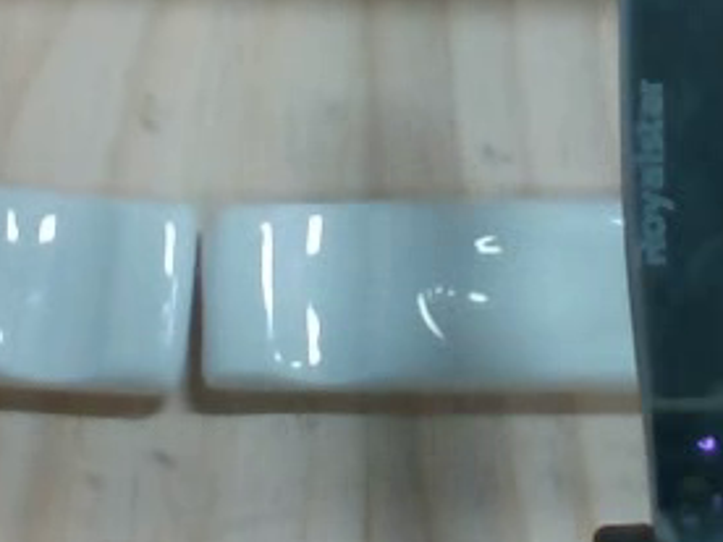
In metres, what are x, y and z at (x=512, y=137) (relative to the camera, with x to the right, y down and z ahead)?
(0.028, -0.025, 0.290)

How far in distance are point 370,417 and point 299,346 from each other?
19mm

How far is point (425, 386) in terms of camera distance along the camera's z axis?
0.267m

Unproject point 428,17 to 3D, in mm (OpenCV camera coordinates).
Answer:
(12, -47, 296)

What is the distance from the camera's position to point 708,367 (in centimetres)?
17.0

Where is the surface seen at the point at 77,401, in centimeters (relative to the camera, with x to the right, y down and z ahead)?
(-4.8, 2.2, 27.1)

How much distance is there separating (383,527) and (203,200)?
66 millimetres

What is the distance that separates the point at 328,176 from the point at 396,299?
0.030 m

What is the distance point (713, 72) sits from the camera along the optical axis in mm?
165

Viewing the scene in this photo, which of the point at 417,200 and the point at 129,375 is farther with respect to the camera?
the point at 417,200

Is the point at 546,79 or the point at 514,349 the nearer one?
the point at 514,349

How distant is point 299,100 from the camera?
289mm

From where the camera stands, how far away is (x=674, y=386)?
0.560ft

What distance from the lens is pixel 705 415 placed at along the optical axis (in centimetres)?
17.1

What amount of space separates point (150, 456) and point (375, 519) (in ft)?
0.130

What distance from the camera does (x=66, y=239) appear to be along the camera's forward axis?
0.268 metres

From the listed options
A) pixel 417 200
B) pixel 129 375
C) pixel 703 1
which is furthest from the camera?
pixel 417 200

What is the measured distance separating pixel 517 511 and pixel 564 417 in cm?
1.9

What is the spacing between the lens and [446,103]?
0.291 m

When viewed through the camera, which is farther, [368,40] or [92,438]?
[368,40]

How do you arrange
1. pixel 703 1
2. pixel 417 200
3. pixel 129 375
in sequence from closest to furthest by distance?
pixel 703 1
pixel 129 375
pixel 417 200

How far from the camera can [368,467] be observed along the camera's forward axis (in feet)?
0.889
